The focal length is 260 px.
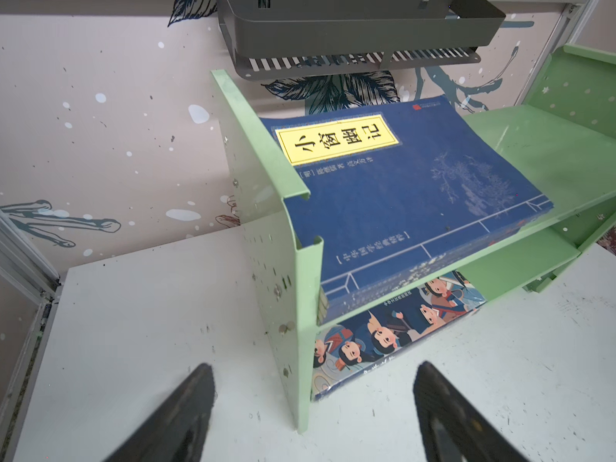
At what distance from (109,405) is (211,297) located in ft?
0.610

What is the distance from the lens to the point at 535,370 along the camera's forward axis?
407mm

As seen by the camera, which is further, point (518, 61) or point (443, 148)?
point (518, 61)

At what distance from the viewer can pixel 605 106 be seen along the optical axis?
0.348m

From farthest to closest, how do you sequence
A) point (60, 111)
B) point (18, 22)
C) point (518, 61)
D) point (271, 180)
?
1. point (518, 61)
2. point (60, 111)
3. point (18, 22)
4. point (271, 180)

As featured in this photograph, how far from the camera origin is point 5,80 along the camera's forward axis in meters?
0.342

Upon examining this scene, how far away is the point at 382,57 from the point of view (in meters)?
0.351

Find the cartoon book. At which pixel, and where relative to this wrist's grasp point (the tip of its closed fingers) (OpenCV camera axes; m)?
[385,332], offset (0.083, 0.054, 0.189)

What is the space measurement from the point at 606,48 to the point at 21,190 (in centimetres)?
118.2

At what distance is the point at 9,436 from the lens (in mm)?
373

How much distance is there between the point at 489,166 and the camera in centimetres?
19.8

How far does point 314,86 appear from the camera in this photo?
503 mm

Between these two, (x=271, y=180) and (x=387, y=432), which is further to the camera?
(x=387, y=432)

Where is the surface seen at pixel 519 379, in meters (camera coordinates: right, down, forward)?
(0.328, 0.213, 0.399)

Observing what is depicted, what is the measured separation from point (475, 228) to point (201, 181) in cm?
50.1

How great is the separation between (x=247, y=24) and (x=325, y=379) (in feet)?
1.113

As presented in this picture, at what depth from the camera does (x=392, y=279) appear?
140 mm

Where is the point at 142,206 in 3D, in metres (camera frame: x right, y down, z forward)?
(-0.324, -0.047, 0.515)
